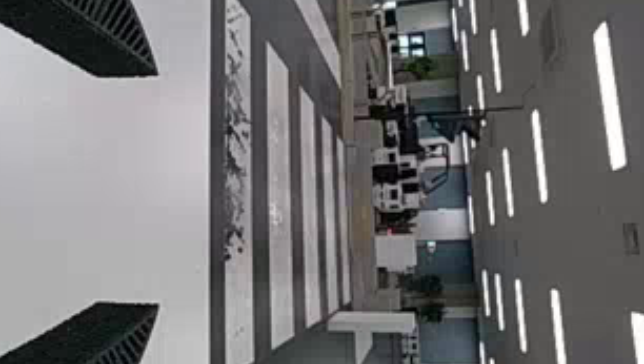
Tell me the distance from the viewpoint to the point at (392, 120). Round it. 9.2 metres.
Tell me the distance from the viewpoint to the point at (619, 139). Round it. 3.7 metres.
Tell me the distance from the viewpoint to the point at (203, 293). Round it. 0.6 metres.
Tell me the distance from the viewpoint to the point at (314, 209). Round it. 4.6 metres.
